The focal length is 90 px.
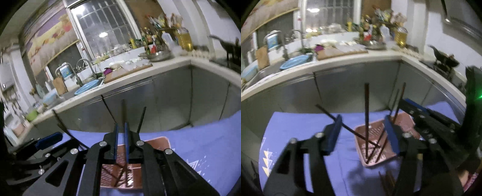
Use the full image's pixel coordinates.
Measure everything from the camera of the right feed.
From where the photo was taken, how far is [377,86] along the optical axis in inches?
34.61

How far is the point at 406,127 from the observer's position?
0.813ft

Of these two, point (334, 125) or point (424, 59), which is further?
point (424, 59)

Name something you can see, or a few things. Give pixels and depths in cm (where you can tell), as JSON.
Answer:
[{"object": "kitchen counter", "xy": [346, 60], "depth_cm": 57.3}, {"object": "cutting board", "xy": [337, 52], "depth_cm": 62.3}, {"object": "dark wok", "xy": [444, 59]}, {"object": "blue cloth", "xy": [301, 125], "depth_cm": 30.4}, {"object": "pink perforated tray", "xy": [389, 154]}, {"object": "blue basin", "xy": [293, 61], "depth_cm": 56.4}]

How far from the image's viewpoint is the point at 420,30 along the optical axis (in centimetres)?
77.5

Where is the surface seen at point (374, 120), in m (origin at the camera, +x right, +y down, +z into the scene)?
(0.045, 0.097, 0.356)

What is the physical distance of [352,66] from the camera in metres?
0.63

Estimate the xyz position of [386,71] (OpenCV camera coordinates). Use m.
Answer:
(0.221, -0.215, 0.811)

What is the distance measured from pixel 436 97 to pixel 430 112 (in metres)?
0.61

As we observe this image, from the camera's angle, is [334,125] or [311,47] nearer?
[334,125]

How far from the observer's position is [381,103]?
43.49 inches

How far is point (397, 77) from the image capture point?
0.91 m

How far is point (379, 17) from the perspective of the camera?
30.27 inches

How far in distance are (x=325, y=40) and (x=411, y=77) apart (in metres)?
0.91

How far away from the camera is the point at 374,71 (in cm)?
74.8

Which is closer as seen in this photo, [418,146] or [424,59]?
[418,146]

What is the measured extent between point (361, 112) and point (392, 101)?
0.41 meters

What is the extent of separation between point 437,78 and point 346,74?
0.67 meters
